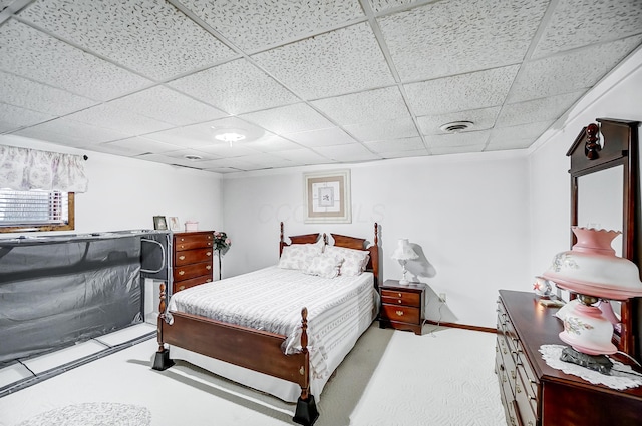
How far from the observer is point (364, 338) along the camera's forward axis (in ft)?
11.7

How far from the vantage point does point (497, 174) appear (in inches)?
146

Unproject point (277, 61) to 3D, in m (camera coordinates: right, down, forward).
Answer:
(-0.23, -0.80, 1.51)

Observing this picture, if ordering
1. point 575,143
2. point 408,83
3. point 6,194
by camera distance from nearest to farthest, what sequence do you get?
point 408,83
point 575,143
point 6,194

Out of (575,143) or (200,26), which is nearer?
(200,26)

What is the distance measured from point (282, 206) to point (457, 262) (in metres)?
2.92

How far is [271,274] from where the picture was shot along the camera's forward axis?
4.09 meters

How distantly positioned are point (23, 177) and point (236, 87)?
2.85 meters

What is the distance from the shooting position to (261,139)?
3.06m

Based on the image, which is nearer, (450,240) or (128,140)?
(128,140)

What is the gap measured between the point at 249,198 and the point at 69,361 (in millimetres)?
3271

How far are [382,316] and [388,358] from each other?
31.7 inches

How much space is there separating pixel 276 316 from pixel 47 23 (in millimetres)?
2213

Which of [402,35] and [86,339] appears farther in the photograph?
[86,339]

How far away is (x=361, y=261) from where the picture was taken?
4059 millimetres

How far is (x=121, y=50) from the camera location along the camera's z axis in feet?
4.58

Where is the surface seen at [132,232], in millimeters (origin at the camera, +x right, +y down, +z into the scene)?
(-2311, 234, 3500)

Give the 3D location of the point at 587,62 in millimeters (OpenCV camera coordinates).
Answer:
(1425, -805, 1523)

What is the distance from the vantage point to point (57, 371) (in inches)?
107

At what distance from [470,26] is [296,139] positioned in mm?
2069

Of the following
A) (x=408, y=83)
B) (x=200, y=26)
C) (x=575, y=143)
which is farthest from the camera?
(x=575, y=143)

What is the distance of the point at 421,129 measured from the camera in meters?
2.76

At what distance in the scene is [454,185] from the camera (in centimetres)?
390
